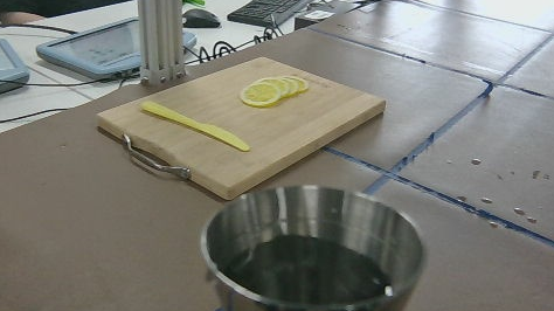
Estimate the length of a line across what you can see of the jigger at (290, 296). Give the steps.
Actual size: about 6.5 cm
Edge pixels: (220, 296), (408, 296)
Size in the image = 408 - 220 = 188 px
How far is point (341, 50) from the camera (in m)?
1.017
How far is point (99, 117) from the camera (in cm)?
68.8
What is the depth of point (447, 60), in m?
1.003
